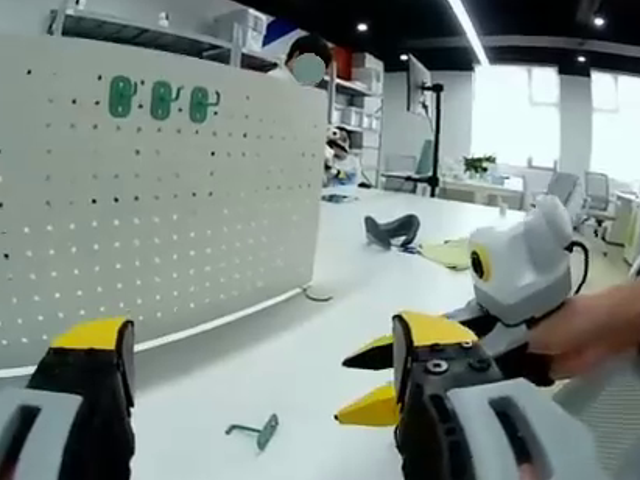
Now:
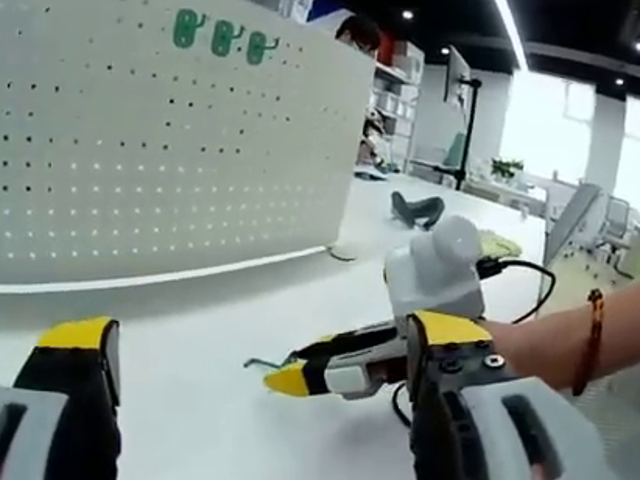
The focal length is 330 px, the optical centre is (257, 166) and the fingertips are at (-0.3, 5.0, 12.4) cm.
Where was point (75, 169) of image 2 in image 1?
[31, 256]
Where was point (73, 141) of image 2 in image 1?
[25, 228]
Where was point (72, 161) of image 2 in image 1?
[27, 249]
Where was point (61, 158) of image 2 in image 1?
[16, 246]
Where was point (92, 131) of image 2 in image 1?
[42, 217]
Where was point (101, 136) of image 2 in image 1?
[52, 220]
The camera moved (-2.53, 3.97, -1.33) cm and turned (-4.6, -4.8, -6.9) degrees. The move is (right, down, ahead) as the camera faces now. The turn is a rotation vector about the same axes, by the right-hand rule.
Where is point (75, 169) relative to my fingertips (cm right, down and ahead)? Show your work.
In image 1: (31, 256)
Lens distortion: too large to triangulate
Estimated depth ≈ 30.8 cm
Right of the camera ≈ -19.0 cm
Down from the camera ≈ 0.3 cm
From the fingertips = (right, down, depth) − fingertips = (-19.0, 0.3, 30.8) − (-0.3, 5.0, 12.4) = (-18.7, -4.7, 18.4) cm
Would closing now pinch that exact spot? no
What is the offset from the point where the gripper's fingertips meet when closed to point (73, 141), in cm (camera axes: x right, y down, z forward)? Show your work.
In image 1: (25, 228)
Lens distortion: too large to triangulate
Estimated depth ≈ 30.0 cm
Right of the camera ≈ -18.8 cm
Down from the camera ≈ -2.6 cm
From the fingertips = (right, down, depth) − fingertips = (-18.8, -2.6, 30.0) − (-0.3, 5.0, 12.4) = (-18.5, -7.6, 17.6) cm
Would closing now pinch that exact spot? no
